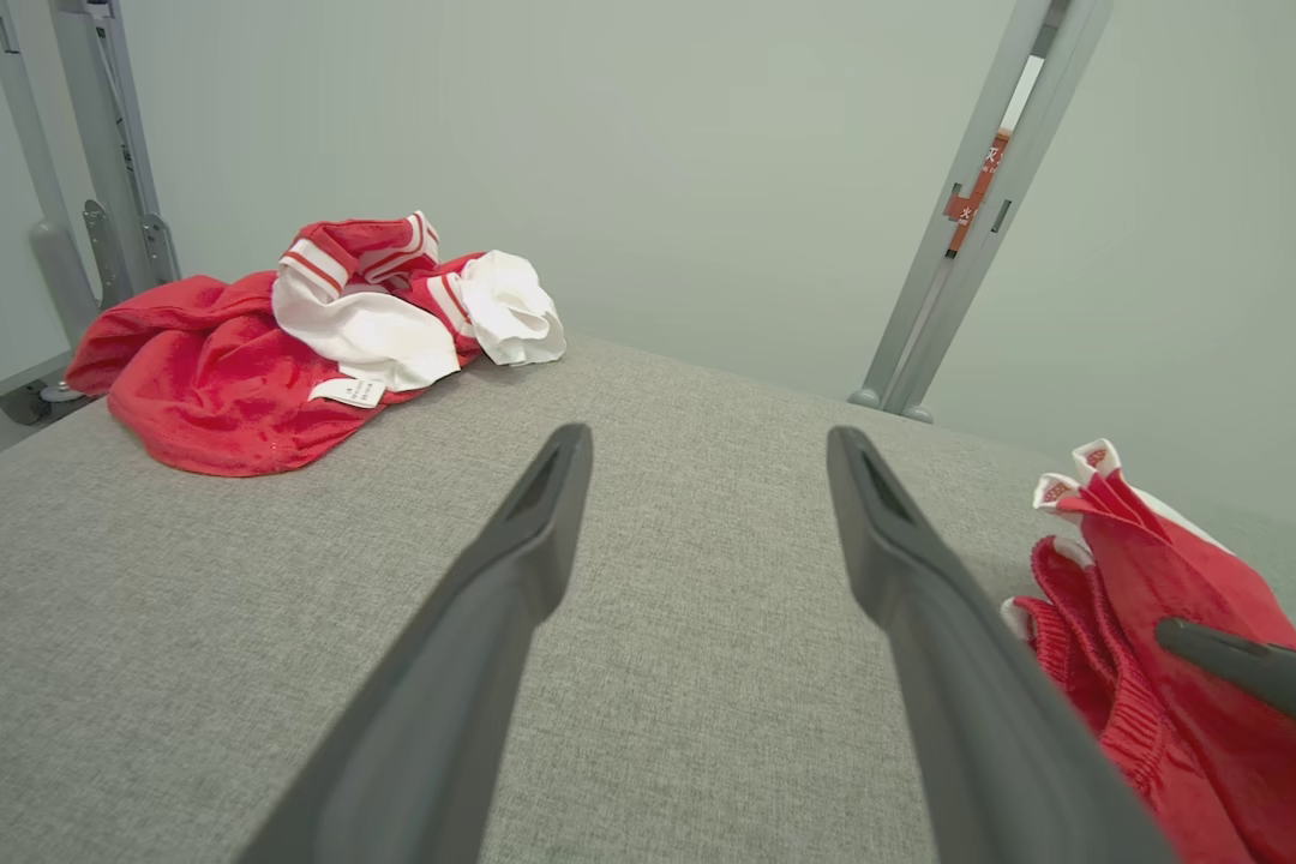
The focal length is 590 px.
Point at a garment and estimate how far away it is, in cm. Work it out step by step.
Position in the image: (203, 367)
Endpoints: (122, 420), (520, 259)
Size in the image = √((520 − 122)² + (420 − 259)²) = 429 px
Physical size ≈ 23.9 cm
Depth = focal length × physical size / size in the image = 590 × 23.9 / 429 = 32.9 cm
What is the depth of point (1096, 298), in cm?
64.8
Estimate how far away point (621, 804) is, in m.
0.180
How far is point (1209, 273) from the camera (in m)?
0.615
